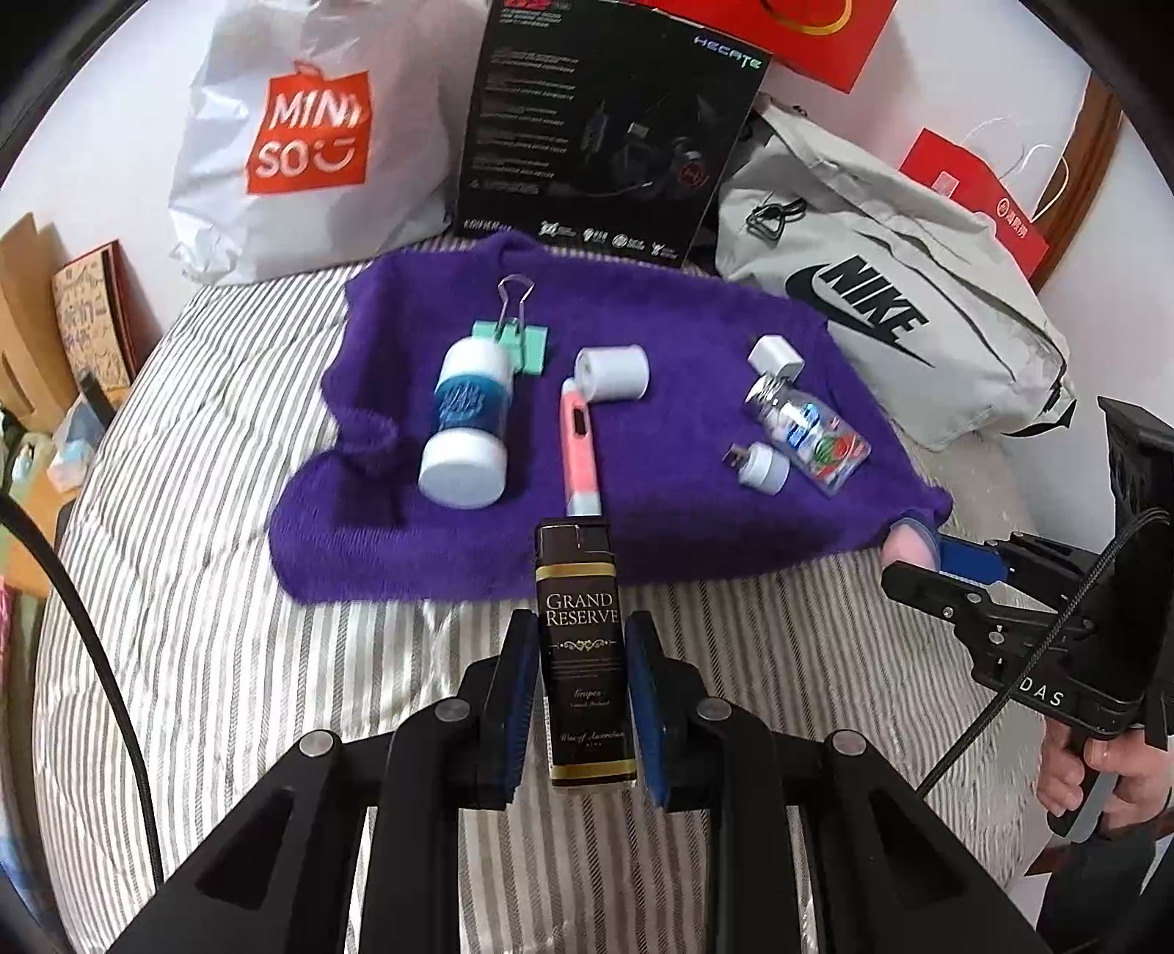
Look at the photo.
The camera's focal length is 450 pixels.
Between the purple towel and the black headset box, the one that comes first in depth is the purple towel.
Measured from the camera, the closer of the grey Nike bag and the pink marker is the pink marker.
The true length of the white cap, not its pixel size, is 4.2cm.
